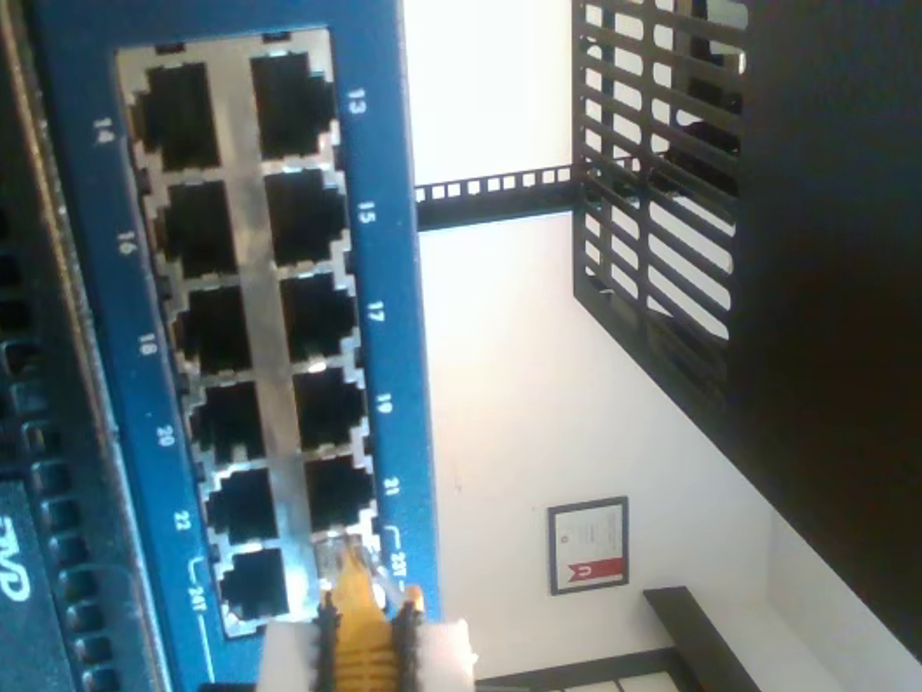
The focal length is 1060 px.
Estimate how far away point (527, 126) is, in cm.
285.3
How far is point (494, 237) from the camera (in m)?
3.125
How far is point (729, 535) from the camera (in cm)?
392.7
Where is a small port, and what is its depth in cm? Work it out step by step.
Location: (291, 96)
Endpoints: (289, 55), (301, 154)
Size in the image = sqrt((301 - 289)^2 + (154 - 55)^2) = 100 px
Real size ≈ 1.2 cm
Depth = focal length * real size / size in the image = 1060 * 1.2 / 100 = 12.7 cm
